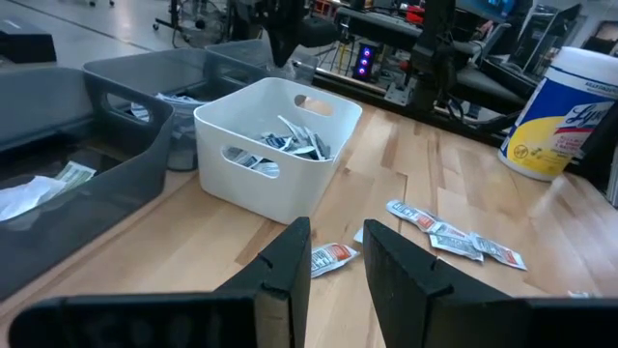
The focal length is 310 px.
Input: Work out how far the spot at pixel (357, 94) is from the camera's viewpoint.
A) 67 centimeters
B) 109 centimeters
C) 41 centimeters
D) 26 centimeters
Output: A
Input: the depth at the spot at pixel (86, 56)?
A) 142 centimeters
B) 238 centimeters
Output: B
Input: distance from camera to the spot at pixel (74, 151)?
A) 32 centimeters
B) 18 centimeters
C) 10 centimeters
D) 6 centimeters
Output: A
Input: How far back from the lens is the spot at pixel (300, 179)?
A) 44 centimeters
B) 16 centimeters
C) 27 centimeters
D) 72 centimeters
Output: C
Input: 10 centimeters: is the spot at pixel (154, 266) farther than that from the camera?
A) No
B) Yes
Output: B
